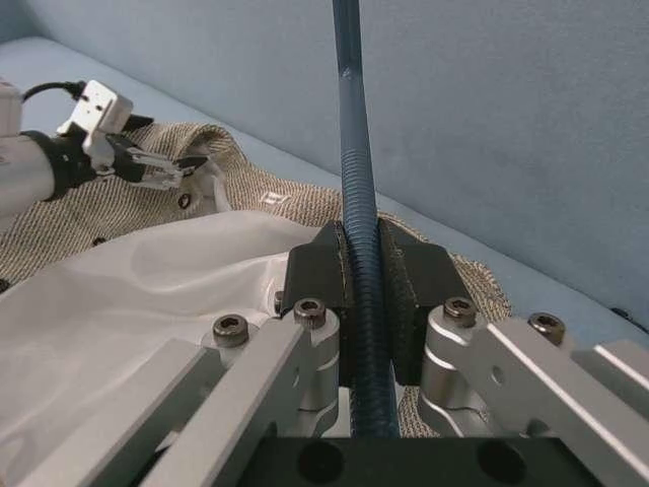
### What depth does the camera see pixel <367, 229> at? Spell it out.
eighteen centimetres

